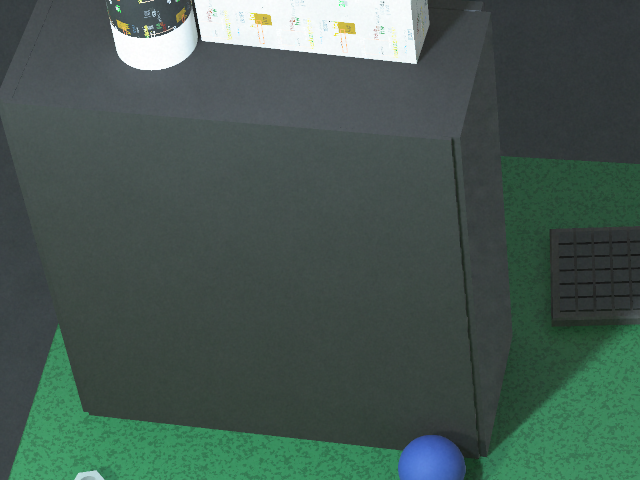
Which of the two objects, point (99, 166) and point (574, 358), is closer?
point (99, 166)

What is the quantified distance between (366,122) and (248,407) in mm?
445

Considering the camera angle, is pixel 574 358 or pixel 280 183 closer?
pixel 280 183

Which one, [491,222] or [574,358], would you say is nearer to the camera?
[491,222]

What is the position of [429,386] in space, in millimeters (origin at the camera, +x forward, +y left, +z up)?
(2370, -107, -143)

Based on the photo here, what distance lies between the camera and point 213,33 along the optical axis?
2209 millimetres

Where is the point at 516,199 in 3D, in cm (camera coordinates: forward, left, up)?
(267.5, -21.7, 4.5)

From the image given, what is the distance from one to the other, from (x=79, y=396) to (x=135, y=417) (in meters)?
0.062

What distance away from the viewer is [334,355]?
236.6cm

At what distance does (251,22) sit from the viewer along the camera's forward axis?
7.169 ft

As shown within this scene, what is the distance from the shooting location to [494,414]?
246.8 centimetres

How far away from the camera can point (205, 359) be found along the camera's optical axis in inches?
95.11

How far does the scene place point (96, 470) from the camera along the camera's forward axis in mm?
2460

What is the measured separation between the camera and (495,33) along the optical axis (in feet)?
12.715

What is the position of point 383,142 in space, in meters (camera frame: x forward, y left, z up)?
(2.124, -0.056, 0.086)

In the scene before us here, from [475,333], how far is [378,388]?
0.140 m

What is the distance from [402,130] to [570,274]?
512mm

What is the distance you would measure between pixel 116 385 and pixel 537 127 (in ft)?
4.576

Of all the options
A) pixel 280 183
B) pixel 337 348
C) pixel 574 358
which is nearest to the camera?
pixel 280 183

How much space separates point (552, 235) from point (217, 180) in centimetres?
53.5

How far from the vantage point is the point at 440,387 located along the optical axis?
2.367 m

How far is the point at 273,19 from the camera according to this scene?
217.5 cm

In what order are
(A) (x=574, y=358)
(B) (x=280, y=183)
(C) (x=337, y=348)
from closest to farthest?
1. (B) (x=280, y=183)
2. (C) (x=337, y=348)
3. (A) (x=574, y=358)
